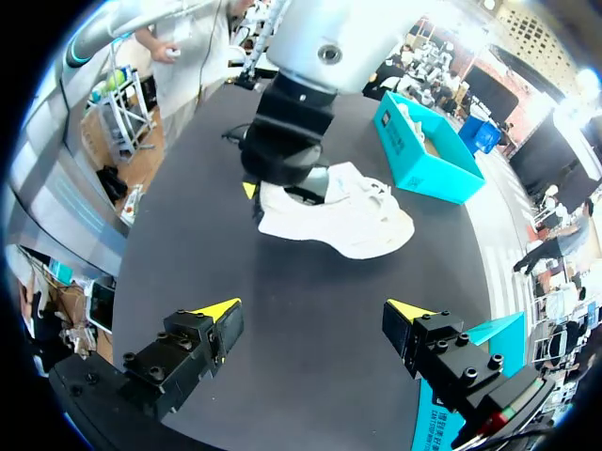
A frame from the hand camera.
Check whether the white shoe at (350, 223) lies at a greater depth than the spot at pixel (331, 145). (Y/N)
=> N
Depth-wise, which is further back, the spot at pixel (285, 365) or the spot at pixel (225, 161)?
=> The spot at pixel (225, 161)
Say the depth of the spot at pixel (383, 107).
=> 57.4 centimetres
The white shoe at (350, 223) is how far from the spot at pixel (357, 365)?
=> 25.6 centimetres
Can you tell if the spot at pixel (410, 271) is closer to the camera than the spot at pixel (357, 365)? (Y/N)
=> N
